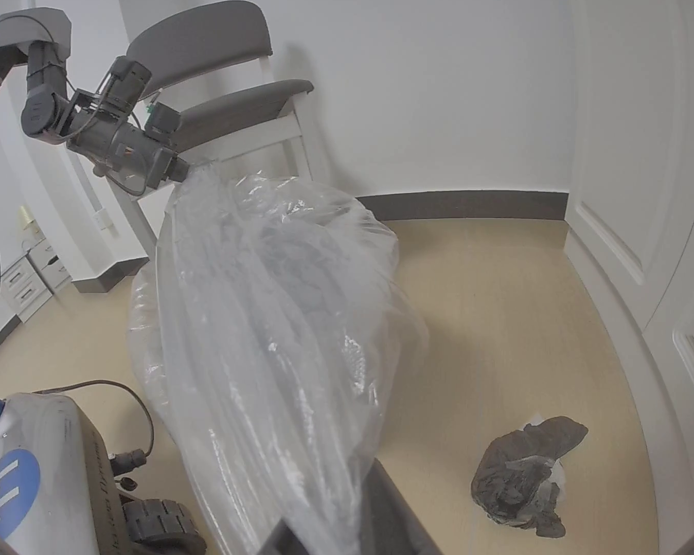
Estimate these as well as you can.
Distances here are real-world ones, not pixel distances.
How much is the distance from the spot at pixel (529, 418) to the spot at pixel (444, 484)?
15.3 cm
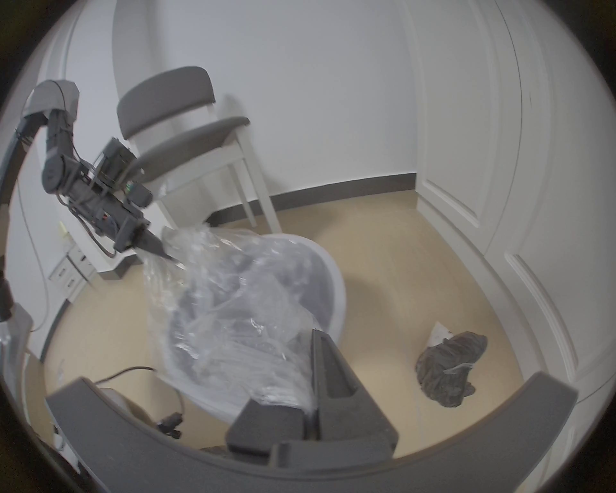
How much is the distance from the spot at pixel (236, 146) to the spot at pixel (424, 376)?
53.5 cm
